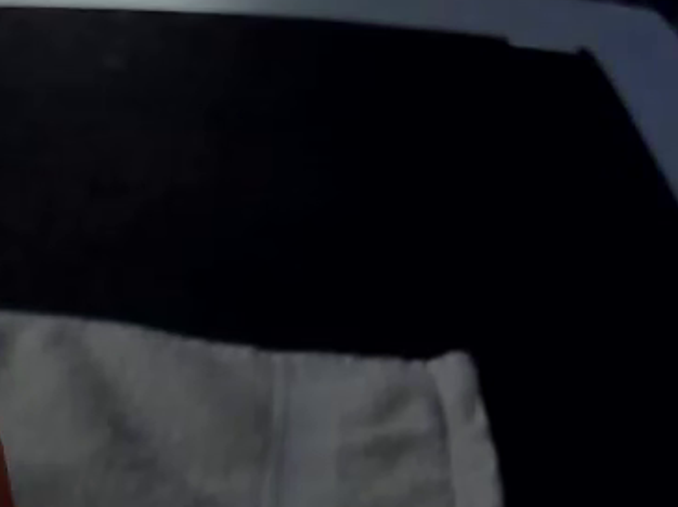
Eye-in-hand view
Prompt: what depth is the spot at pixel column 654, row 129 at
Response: The camera is 29.7 inches from the spot at pixel column 654, row 129.

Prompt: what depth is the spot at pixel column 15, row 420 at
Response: The camera is 15.0 inches from the spot at pixel column 15, row 420.

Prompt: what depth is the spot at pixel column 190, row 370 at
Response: The camera is 16.6 inches from the spot at pixel column 190, row 370.

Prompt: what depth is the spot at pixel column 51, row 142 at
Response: The camera is 24.9 inches from the spot at pixel column 51, row 142.

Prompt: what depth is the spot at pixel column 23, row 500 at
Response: The camera is 13.4 inches from the spot at pixel column 23, row 500.

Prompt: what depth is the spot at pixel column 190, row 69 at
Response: The camera is 30.3 inches from the spot at pixel column 190, row 69.

